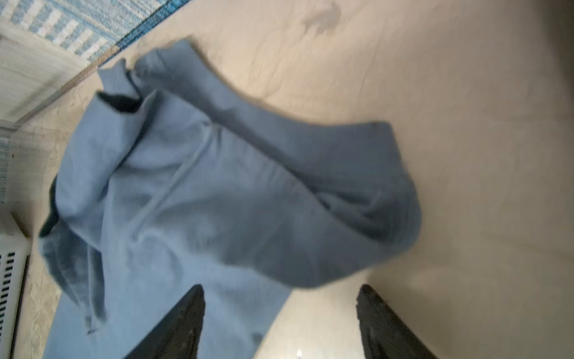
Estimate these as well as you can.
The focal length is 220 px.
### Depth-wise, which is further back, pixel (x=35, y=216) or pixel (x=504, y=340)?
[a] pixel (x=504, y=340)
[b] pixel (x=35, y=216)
b

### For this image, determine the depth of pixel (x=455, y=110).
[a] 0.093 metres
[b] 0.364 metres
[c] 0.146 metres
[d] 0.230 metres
a

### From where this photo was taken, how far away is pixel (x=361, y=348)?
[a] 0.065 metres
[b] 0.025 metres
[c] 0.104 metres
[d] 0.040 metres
c

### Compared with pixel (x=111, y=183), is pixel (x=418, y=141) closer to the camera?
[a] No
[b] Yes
b

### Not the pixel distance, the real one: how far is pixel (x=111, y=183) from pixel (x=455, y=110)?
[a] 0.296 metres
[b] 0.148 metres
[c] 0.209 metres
c

